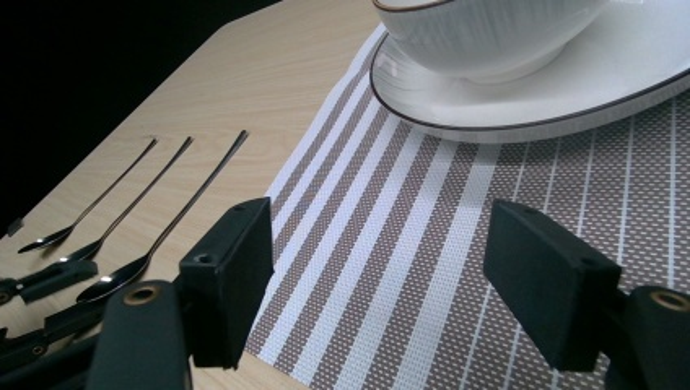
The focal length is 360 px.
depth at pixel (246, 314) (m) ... 0.08
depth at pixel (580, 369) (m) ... 0.07
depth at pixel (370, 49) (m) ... 0.32
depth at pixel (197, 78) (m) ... 0.56
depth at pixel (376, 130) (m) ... 0.23
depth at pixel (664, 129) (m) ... 0.14
